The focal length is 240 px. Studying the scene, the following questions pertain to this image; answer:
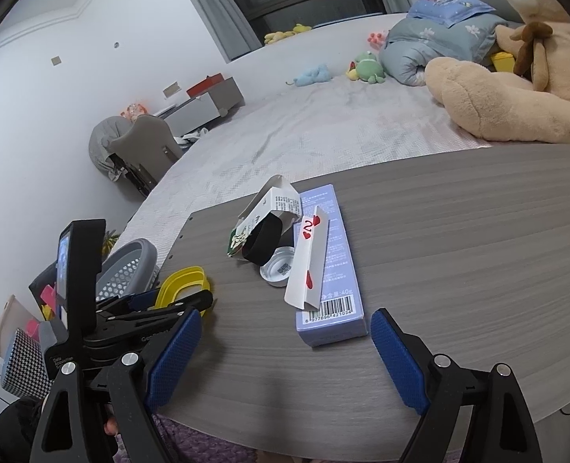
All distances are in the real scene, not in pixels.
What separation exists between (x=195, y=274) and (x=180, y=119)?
1490 mm

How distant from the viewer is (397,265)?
181 millimetres

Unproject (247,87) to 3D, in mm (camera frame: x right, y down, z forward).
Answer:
(-282, -1077, 1555)

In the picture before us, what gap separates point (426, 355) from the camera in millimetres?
72

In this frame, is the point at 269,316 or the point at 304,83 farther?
the point at 304,83

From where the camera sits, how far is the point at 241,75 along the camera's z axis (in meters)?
1.494

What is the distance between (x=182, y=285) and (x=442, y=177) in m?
0.327

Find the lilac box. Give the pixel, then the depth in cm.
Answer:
(326, 273), 16.5 cm

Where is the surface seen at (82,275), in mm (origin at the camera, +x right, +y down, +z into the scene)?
(-135, 27, 116)

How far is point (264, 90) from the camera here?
1.557 m

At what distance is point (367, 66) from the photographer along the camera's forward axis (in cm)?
99.9

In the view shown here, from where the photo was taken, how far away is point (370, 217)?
0.758 feet

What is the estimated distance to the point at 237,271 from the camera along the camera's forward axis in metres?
0.252

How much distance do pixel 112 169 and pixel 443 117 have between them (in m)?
1.906

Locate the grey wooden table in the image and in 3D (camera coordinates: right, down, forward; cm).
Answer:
(464, 258), at (14.5, 1.9, 15.6)

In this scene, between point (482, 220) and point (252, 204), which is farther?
point (252, 204)

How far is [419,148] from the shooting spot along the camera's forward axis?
45.6cm

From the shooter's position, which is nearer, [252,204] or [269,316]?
[269,316]

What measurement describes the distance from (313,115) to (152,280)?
2.650 ft
